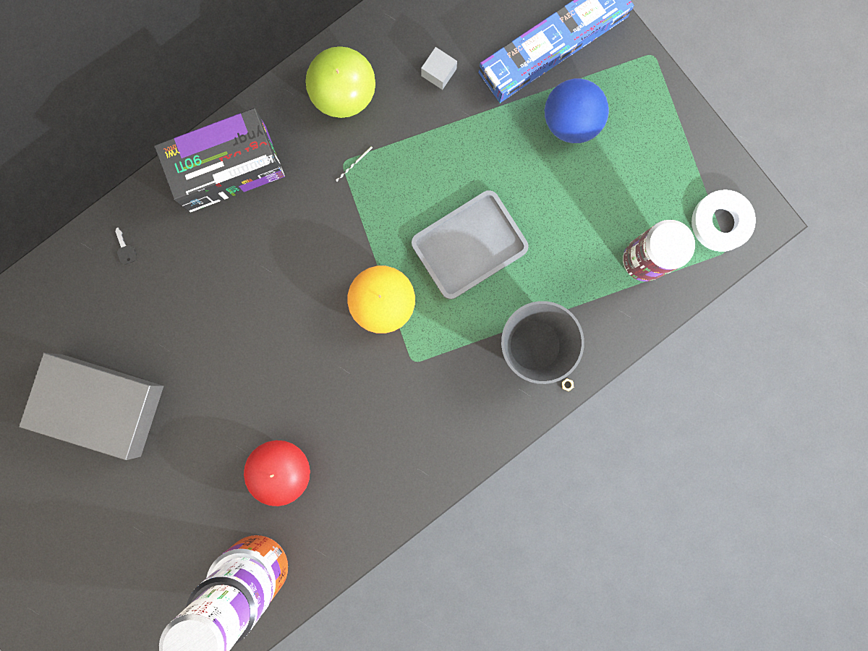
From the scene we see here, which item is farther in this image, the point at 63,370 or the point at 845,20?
the point at 845,20

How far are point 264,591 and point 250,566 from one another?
33 mm

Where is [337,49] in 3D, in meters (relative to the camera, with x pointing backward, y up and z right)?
(-1.177, 0.315, -0.110)

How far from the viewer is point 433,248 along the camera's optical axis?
122.3 centimetres

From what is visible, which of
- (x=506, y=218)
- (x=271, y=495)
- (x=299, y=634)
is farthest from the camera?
(x=299, y=634)

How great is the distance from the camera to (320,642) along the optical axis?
6.060 feet

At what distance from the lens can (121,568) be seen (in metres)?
1.201

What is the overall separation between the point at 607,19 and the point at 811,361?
3.079 feet

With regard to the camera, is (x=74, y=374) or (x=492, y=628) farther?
(x=492, y=628)

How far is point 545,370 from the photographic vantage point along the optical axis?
3.929 feet

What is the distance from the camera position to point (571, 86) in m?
1.172

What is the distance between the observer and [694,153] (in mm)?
1237

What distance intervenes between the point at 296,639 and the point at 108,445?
82.8 cm

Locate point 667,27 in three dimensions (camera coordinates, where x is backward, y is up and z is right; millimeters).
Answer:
(-1922, 557, 437)

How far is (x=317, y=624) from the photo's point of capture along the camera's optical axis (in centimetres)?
184.9

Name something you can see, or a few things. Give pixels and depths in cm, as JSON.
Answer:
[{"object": "box", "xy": [550, 43], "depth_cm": 120.3}, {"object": "ball", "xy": [576, 111], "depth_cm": 116.4}]

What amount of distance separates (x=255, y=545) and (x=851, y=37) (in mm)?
1478

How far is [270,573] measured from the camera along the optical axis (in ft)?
3.589
